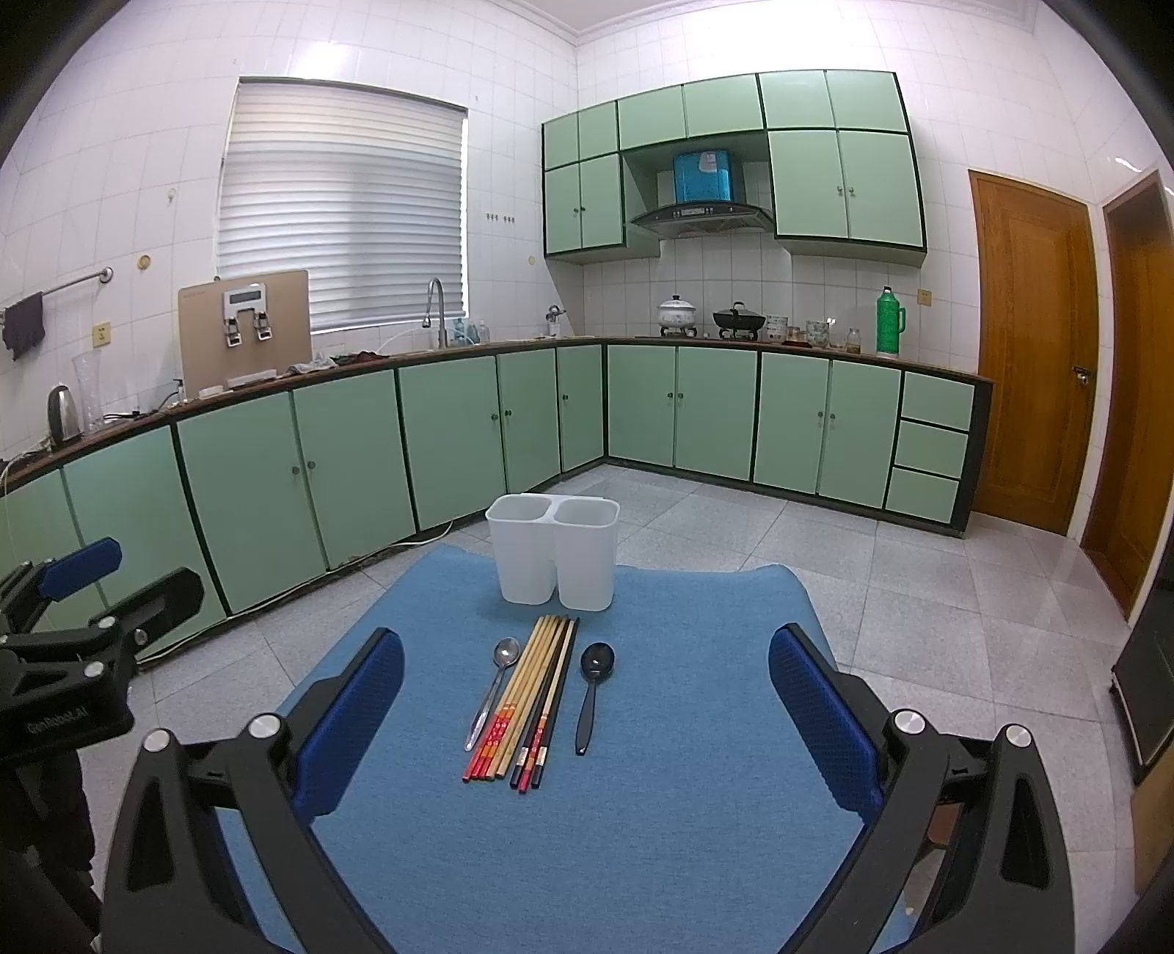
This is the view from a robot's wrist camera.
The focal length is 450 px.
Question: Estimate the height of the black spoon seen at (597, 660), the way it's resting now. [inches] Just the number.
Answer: 0.7

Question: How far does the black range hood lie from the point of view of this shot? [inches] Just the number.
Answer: 81.9

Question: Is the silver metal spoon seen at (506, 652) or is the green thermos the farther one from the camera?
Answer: green thermos

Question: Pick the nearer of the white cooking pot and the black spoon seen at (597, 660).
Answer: black spoon

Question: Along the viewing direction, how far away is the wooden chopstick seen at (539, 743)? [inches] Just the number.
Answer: 13.7

